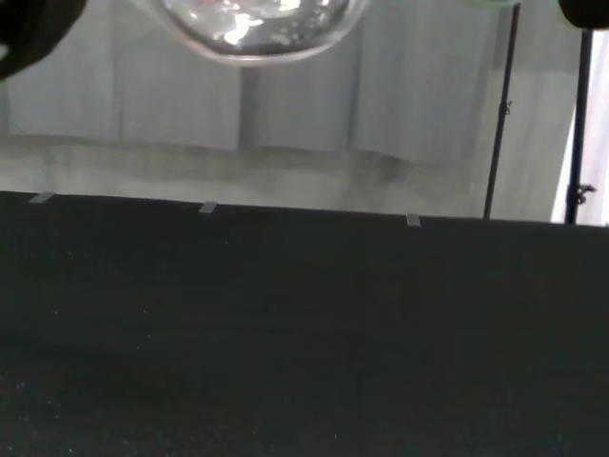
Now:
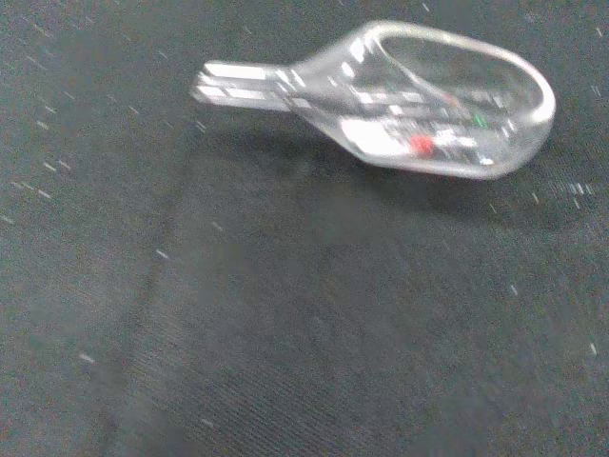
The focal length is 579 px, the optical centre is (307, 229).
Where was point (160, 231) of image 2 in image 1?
out of view
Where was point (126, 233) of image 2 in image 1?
out of view
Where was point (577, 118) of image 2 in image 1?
out of view
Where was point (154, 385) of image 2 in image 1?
out of view
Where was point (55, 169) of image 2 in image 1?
out of view
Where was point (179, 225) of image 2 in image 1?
out of view
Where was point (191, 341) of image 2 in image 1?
out of view
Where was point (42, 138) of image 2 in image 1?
out of view
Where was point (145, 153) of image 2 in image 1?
out of view
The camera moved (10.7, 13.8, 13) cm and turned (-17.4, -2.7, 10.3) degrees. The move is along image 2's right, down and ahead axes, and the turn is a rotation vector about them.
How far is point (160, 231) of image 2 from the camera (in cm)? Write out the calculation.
Match in image 1: out of view, so can't triangulate
Depth by eye ~ 20.8 cm
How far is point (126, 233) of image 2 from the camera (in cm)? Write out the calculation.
Match in image 1: out of view, so can't triangulate
Depth by eye ~ 21.0 cm
